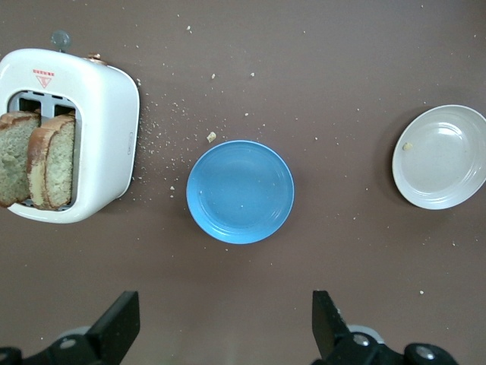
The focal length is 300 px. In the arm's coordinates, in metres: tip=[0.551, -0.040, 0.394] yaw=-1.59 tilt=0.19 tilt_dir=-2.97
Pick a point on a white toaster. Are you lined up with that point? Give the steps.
White toaster: pixel (58, 83)
Where the gripper would land: (231, 161)
Gap right in the image: about -0.206 m
Gap up in the image: about 0.133 m
Image right, in the arm's axes = (cos(yaw), sin(yaw)) = (cos(-1.59), sin(-1.59)) = (-0.019, -1.000)
Image up, in the arm's axes = (-sin(yaw), cos(yaw)) = (1.000, -0.019)
Move = gap right * image right + gap up * image up = -0.206 * (-0.019, -1.000) + 0.133 * (1.000, -0.019) = (0.137, 0.203) m
New position = tip + move = (0.551, -0.040) + (0.137, 0.203) = (0.688, 0.163) m
Length of the move = sqrt(0.137^2 + 0.203^2) = 0.245 m
Lined up (within 0.02 m)? 0.245 >= 0.02, so no
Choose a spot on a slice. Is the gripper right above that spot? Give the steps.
Slice: pixel (17, 125)
Where the gripper would land: (231, 161)
Gap right in the image: about -0.245 m
Gap up in the image: about 0.086 m
Image right, in the arm's axes = (cos(yaw), sin(yaw)) = (cos(-1.59), sin(-1.59)) = (-0.019, -1.000)
Image up, in the arm's axes = (-sin(yaw), cos(yaw)) = (1.000, -0.019)
Move = gap right * image right + gap up * image up = -0.245 * (-0.019, -1.000) + 0.086 * (1.000, -0.019) = (0.091, 0.243) m
New position = tip + move = (0.551, -0.040) + (0.091, 0.243) = (0.642, 0.203) m
Length of the move = sqrt(0.091^2 + 0.243^2) = 0.259 m
Lined up (within 0.02 m)? 0.259 >= 0.02, so no
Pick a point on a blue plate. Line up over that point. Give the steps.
Blue plate: pixel (240, 184)
Where the gripper would land: (231, 161)
Gap right in the image: about 0.015 m
Gap up in the image: about -0.045 m
Image right, in the arm's axes = (cos(yaw), sin(yaw)) = (cos(-1.59), sin(-1.59)) = (-0.019, -1.000)
Image up, in the arm's axes = (-sin(yaw), cos(yaw)) = (1.000, -0.019)
Move = gap right * image right + gap up * image up = 0.015 * (-0.019, -1.000) + (-0.045) * (1.000, -0.019) = (-0.045, -0.014) m
New position = tip + move = (0.551, -0.040) + (-0.045, -0.014) = (0.506, -0.054) m
Length of the move = sqrt((-0.045)^2 + (-0.014)^2) = 0.047 m
Lined up already (within 0.02 m)? 0.047 >= 0.02, so no
